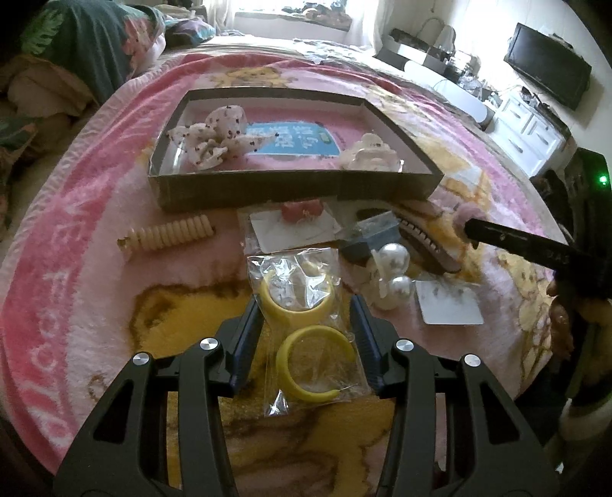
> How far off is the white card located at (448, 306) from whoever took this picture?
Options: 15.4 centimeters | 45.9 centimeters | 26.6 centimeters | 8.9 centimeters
15.4 centimeters
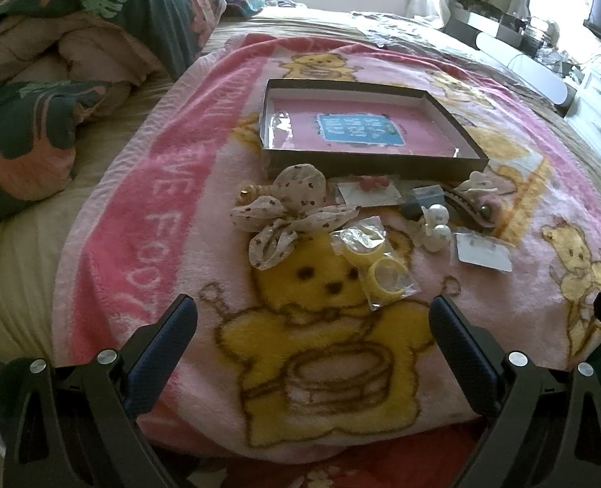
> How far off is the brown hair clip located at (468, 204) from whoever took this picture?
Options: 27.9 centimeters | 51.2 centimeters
27.9 centimeters
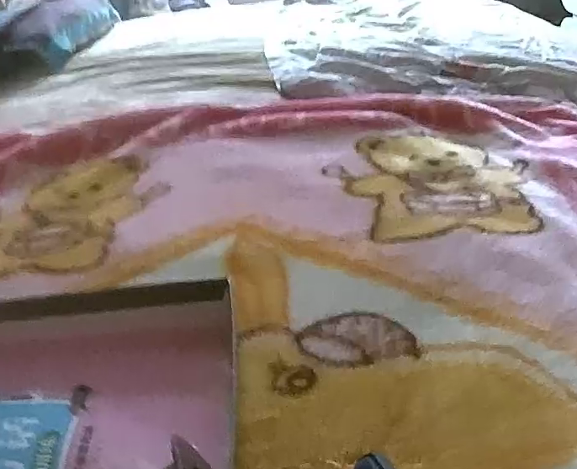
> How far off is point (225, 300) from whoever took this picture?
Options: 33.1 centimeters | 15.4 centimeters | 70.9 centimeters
33.1 centimeters
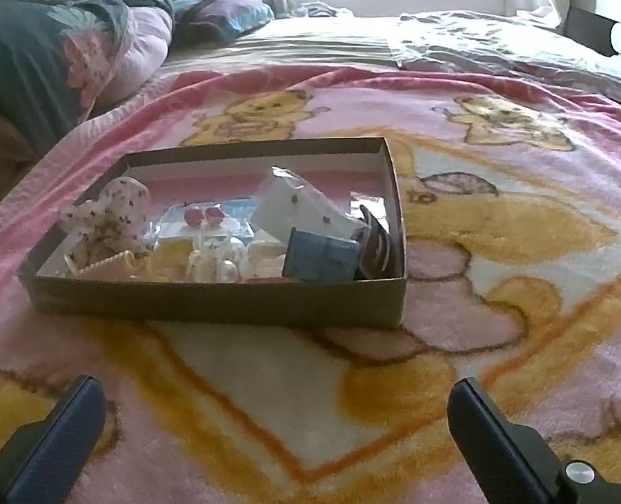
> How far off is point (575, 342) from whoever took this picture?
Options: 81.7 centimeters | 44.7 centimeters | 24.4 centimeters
24.4 centimeters
